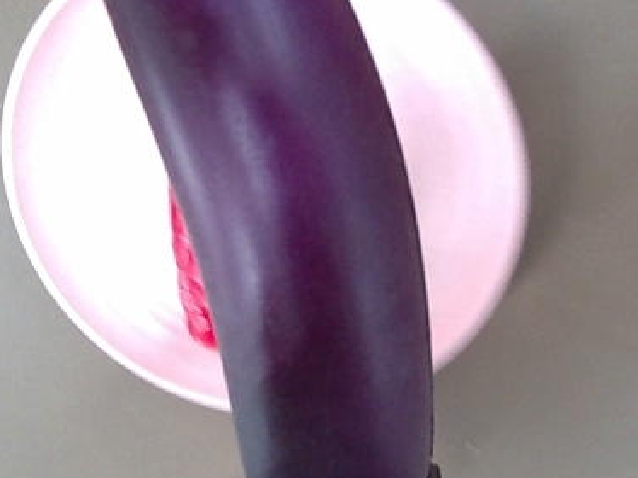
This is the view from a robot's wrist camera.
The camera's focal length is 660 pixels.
- what is distance of the surface at x=369, y=34 to the camera
Measure in cm.
- 24.3 centimetres
- Distance of the eggplant near x=280, y=227 from the lens? Measure in cm.
- 9.2 centimetres
- I need to know: is the surface at x=611, y=320 over 10 centimetres from the camera?
- yes
- how far the surface at x=369, y=34 from the eggplant near x=280, y=227
Measure in cm.
- 17.0 centimetres
- does the camera sit more than 13 centimetres from the surface at x=304, y=149
- no
